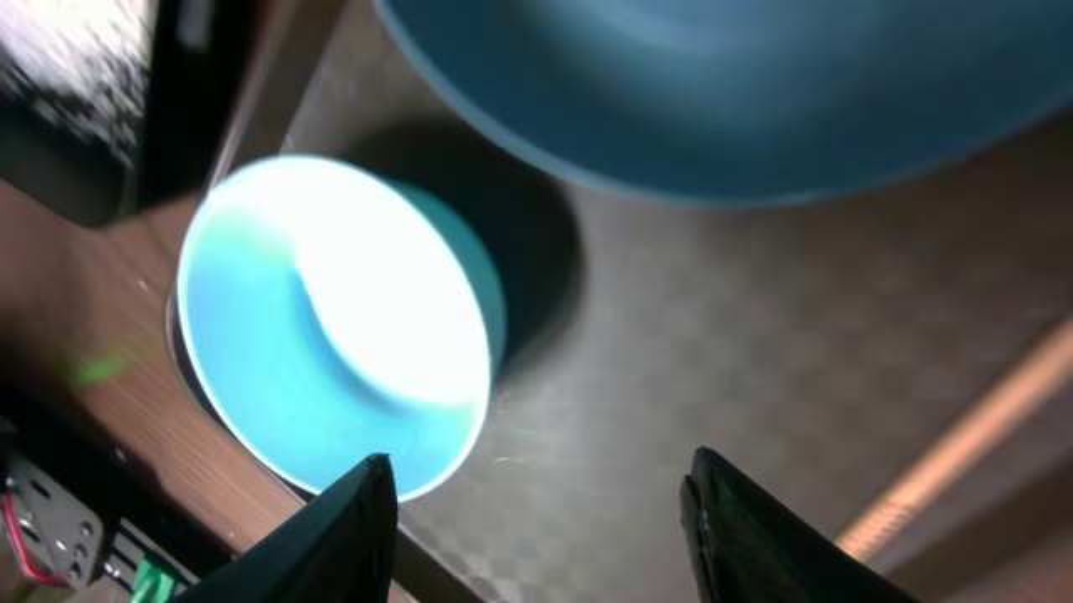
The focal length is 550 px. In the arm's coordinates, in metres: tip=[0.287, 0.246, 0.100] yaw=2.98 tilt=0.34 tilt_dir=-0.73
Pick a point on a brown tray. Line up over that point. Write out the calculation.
Brown tray: at (537, 530)
Spot straight below the gripper: (619, 327)
Offset right in the image ≈ -0.031 m
Offset up in the image ≈ -0.093 m
Image right, in the arm's axes = (cos(yaw), sin(yaw)) = (cos(2.98), sin(2.98)) = (-0.987, 0.161)
Image up, in the arm's axes = (-sin(yaw), cos(yaw)) = (-0.161, -0.987)
Move = offset right × image right + offset up × image up = -0.031 × (-0.987, 0.161) + (-0.093) × (-0.161, -0.987) = (0.046, 0.087) m
Target = tip + move = (0.287, 0.246) + (0.046, 0.087) = (0.333, 0.333) m
Length of the move = √(0.046² + 0.087²) = 0.098 m
Lined up before moving (within 0.02 m)? 0.098 ≥ 0.02, so no
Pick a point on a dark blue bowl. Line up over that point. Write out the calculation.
Dark blue bowl: at (703, 103)
Spot straight below the gripper: (619, 327)
Offset right in the image ≈ 0.023 m
Offset up in the image ≈ 0.074 m
Image right, in the arm's axes = (cos(yaw), sin(yaw)) = (cos(2.98), sin(2.98)) = (-0.987, 0.161)
Image up, in the arm's axes = (-sin(yaw), cos(yaw)) = (-0.161, -0.987)
Move = offset right × image right + offset up × image up = 0.023 × (-0.987, 0.161) + 0.074 × (-0.161, -0.987) = (-0.035, -0.069) m
Target = tip + move = (0.287, 0.246) + (-0.035, -0.069) = (0.252, 0.177) m
Length of the move = √((-0.035)² + (-0.069)²) = 0.077 m
Lined up before moving (within 0.02 m)? 0.077 ≥ 0.02, so no
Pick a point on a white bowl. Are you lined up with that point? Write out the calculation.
White bowl: at (336, 319)
Spot straight below the gripper: (619, 327)
Offset right in the image ≈ -0.119 m
Offset up in the image ≈ -0.006 m
Image right, in the arm's axes = (cos(yaw), sin(yaw)) = (cos(2.98), sin(2.98)) = (-0.987, 0.161)
Image up, in the arm's axes = (-sin(yaw), cos(yaw)) = (-0.161, -0.987)
Move = offset right × image right + offset up × image up = -0.119 × (-0.987, 0.161) + (-0.006) × (-0.161, -0.987) = (0.118, -0.013) m
Target = tip + move = (0.287, 0.246) + (0.118, -0.013) = (0.405, 0.233) m
Length of the move = √(0.118² + (-0.013)²) = 0.119 m
Lined up (within 0.02 m)? 0.119 ≥ 0.02, so no
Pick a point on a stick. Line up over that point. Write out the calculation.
Stick: at (974, 436)
Spot straight below the gripper: (619, 327)
Offset right in the image ≈ 0.112 m
Offset up in the image ≈ -0.025 m
Image right, in the arm's axes = (cos(yaw), sin(yaw)) = (cos(2.98), sin(2.98)) = (-0.987, 0.161)
Image up, in the arm's axes = (-sin(yaw), cos(yaw)) = (-0.161, -0.987)
Move = offset right × image right + offset up × image up = 0.112 × (-0.987, 0.161) + (-0.025) × (-0.161, -0.987) = (-0.107, 0.043) m
Target = tip + move = (0.287, 0.246) + (-0.107, 0.043) = (0.180, 0.289) m
Length of the move = √((-0.107)² + 0.043²) = 0.115 m
Lined up before moving (within 0.02 m)? 0.115 ≥ 0.02, so no
